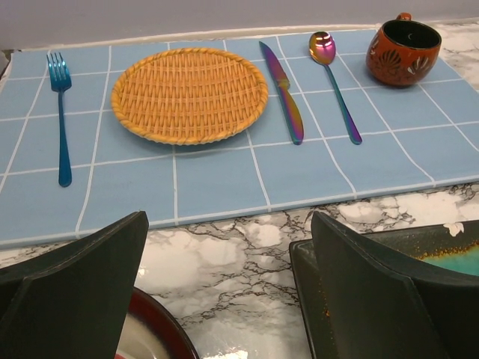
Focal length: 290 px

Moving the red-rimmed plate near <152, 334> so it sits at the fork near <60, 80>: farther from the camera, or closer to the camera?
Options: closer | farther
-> farther
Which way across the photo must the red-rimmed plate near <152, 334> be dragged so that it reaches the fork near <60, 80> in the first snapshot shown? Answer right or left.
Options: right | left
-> left
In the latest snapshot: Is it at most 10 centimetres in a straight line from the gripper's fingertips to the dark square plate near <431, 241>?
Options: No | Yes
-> No
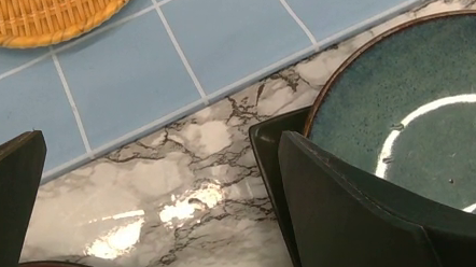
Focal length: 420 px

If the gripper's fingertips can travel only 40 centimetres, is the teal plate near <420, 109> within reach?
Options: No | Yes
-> Yes
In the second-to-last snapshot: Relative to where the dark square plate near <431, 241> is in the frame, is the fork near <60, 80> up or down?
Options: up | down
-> up
